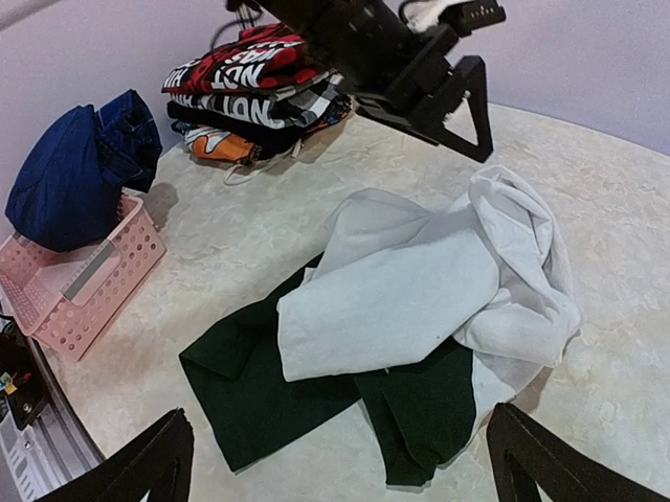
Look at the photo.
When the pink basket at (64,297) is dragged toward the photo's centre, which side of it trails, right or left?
left
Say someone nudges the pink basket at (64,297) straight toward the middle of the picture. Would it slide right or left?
right
